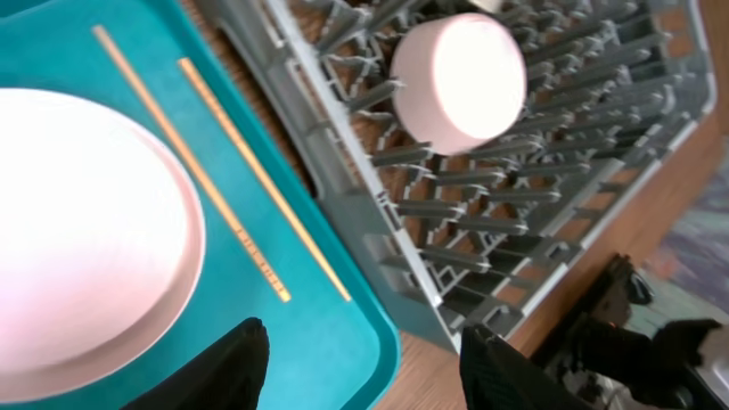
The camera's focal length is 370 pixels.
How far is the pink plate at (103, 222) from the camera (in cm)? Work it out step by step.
True size ~ 17.4 cm
Opposite edges: (102, 106), (102, 376)
Apparent size = 376 - 106 = 270 px
Depth = focal length * true size / apparent size = 370 * 17.4 / 270 = 23.8 cm
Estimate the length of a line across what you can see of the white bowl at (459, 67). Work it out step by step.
True size ~ 11.3 cm
Opposite edges: (393, 99), (524, 68)
Apparent size = sqrt((524 - 393)**2 + (99 - 68)**2) = 135 px
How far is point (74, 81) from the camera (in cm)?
24.3
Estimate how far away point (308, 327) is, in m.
0.322
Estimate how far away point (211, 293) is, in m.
0.285
